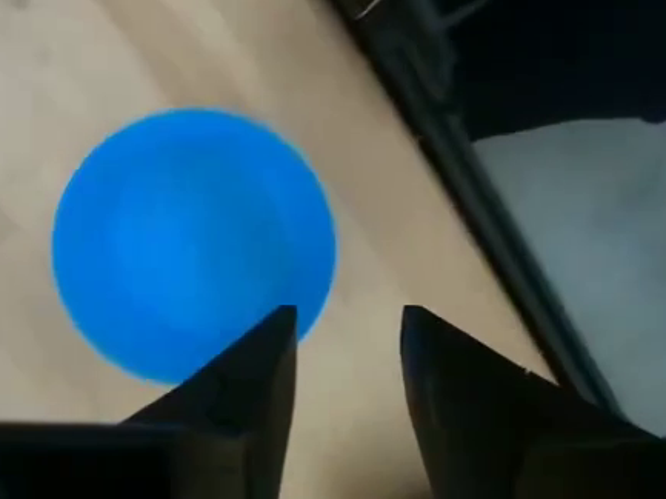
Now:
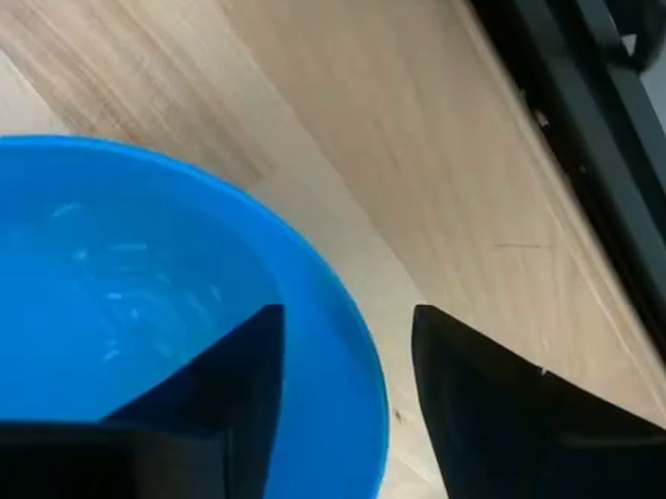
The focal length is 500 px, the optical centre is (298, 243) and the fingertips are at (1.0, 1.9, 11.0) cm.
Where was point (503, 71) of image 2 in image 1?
[402, 122]
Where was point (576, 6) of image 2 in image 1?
[419, 78]
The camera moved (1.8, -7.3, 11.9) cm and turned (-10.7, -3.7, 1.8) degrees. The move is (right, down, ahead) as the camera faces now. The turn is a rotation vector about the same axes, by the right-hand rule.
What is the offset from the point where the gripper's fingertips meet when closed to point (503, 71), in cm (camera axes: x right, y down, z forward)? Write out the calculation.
In image 1: (402, 122)
Lens distortion: small
With the camera's turn undone = (402, 122) rotated by (10.7, 3.7, -1.8) degrees = (439, 10)
Disparity in x = 439 - 503 = -64 px
Pixels from centre = 439 - 298 = 141 px
Depth = (focal length × move right - pixels from centre × move ahead) / disparity = (500 × 1.8 - 141 × 11.9) / (-64) = (900 - 1677.9) / (-64) = -777.9 / (-64) = 12.2 cm
Right of the camera = (x - centre x) × depth / focal length = (503 - 298) × 12.2 / 500 = 5.0 cm
Down from the camera = (y - centre y) × depth / focal length = (71 - 243) × 12.2 / 500 = -4.2 cm
Offset = (right, down, depth) - fingertips = (5.0, -4.2, 12.2) - (1.0, 1.9, 11.0) = (4.0, -6.1, 1.2) cm
Between the fingers? no
